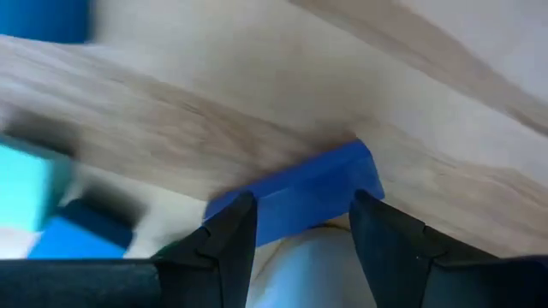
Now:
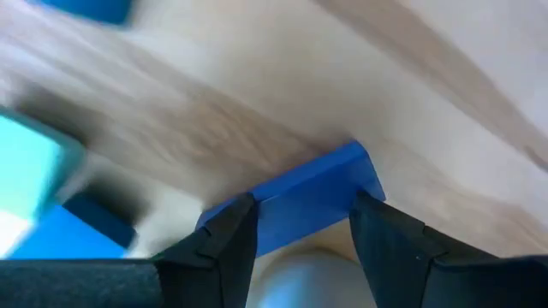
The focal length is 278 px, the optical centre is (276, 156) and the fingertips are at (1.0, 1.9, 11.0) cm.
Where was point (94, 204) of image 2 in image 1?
[91, 211]
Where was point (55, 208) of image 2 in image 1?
[55, 219]
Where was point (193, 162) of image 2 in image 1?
[182, 164]
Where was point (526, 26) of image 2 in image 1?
out of view
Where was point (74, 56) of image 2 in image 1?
[43, 74]
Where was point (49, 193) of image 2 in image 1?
[47, 206]
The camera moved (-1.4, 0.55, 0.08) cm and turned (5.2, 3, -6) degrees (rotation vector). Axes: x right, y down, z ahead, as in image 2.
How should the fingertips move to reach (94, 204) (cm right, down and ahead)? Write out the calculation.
Same point in image 1: (91, 211)
Lens distortion: small
With the camera's turn undone = (91, 211) rotated by (-5.2, -3, 6) degrees = (59, 219)
Shift in x = 59 - 94 = -35 px
Pixels from centre = 59 - 276 = -217 px
Depth = (focal length * move right - pixels from centre * move ahead) / shift = (278 * (-1.4) - (-217) * 0.08) / (-35) = (-389.2 - (-17.36)) / (-35) = -371.84 / (-35) = 10.6 cm
Right of the camera = (x - centre x) * depth / focal length = (94 - 276) * 10.6 / 278 = -6.9 cm
Down from the camera = (y - centre y) * depth / focal length = (204 - 156) * 10.6 / 278 = 1.8 cm
Offset = (right, down, depth) - fingertips = (-6.9, 1.8, 10.6) - (1.0, 1.9, 11.0) = (-7.9, -0.1, -0.4) cm
Between the fingers? no
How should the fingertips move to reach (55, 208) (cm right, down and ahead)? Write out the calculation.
Same point in image 1: (55, 219)
Lens distortion: small
With the camera's turn undone = (55, 219) rotated by (-5.2, -3, 6) degrees = (18, 224)
Shift in x = 18 - 55 = -37 px
Pixels from centre = 18 - 276 = -258 px
Depth = (focal length * move right - pixels from centre * move ahead) / shift = (278 * (-1.4) - (-258) * 0.08) / (-37) = (-389.2 - (-20.64)) / (-37) = -368.56 / (-37) = 10.0 cm
Right of the camera = (x - centre x) * depth / focal length = (55 - 276) * 10.0 / 278 = -7.9 cm
Down from the camera = (y - centre y) * depth / focal length = (208 - 156) * 10.0 / 278 = 1.9 cm
Offset = (right, down, depth) - fingertips = (-7.9, 1.9, 10.0) - (1.0, 1.9, 11.0) = (-8.9, 0.0, -1.0) cm
Between the fingers? no
